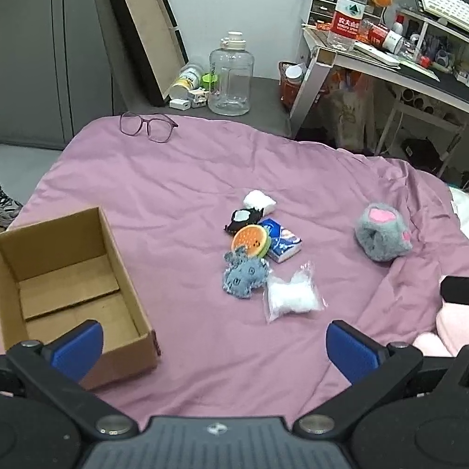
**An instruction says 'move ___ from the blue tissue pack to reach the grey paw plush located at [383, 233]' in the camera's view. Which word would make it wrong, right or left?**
left

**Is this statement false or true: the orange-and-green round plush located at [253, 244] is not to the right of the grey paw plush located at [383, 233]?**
true

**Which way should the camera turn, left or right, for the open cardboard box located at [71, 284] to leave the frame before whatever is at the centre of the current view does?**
right

